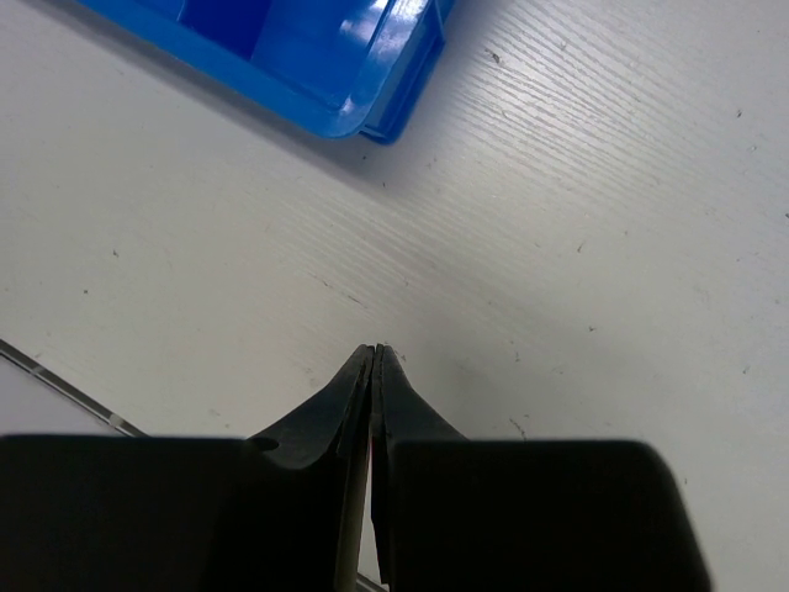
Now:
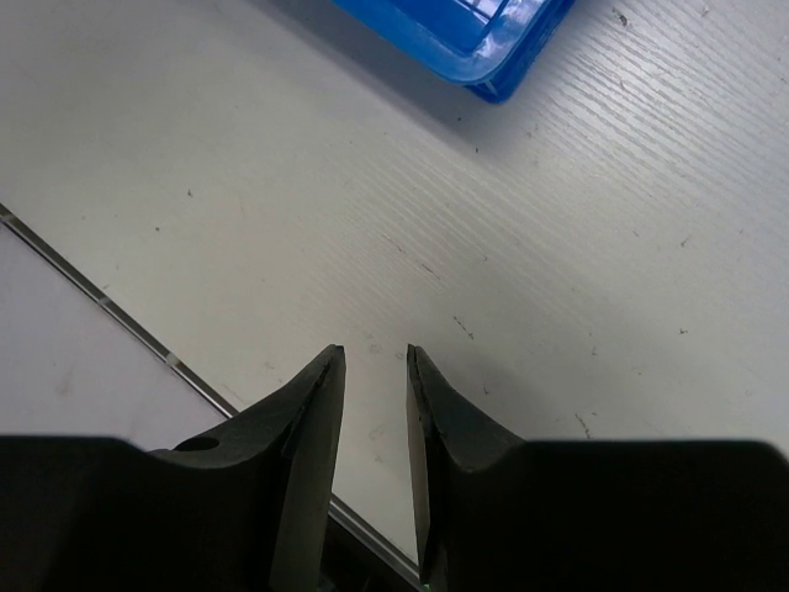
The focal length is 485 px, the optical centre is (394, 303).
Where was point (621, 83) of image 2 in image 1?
[503, 112]
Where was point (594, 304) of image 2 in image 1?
[511, 313]
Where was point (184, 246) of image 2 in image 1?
[115, 305]
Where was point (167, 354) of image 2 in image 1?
[109, 415]
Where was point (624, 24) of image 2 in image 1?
[497, 61]
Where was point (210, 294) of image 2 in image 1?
[146, 349]
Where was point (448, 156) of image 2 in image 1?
[358, 192]
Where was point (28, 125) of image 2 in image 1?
out of view
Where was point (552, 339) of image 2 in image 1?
[478, 351]
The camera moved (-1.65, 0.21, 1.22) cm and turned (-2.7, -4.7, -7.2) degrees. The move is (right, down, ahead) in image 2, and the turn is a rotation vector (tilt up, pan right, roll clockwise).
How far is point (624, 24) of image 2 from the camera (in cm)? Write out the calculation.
Match in image 1: (497, 61)
Lens distortion: small
Without the rotation = (497, 61) rotated by (2.7, 4.7, 7.2) degrees = (575, 44)
Parallax in x = 575 - 624 = -49 px
Pixels from centre = 575 - 394 = 181 px
Depth = (focal length × move right - pixels from centre × move ahead) / parallax = (485 × (-1.65) - 181 × 1.22) / (-49) = (-800.25 - 220.82) / (-49) = -1021.07 / (-49) = 20.8 cm
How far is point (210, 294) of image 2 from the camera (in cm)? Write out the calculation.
Match in image 1: (146, 349)
Lens distortion: small
Without the rotation = (146, 349) rotated by (2.7, 4.7, 7.2) degrees = (192, 297)
Parallax in x = 192 - 210 = -18 px
Pixels from centre = 192 - 394 = -202 px
Depth = (focal length × move right - pixels from centre × move ahead) / parallax = (485 × (-1.65) - (-202) × 1.22) / (-18) = (-800.25 - (-246.44)) / (-18) = -553.81 / (-18) = 30.8 cm
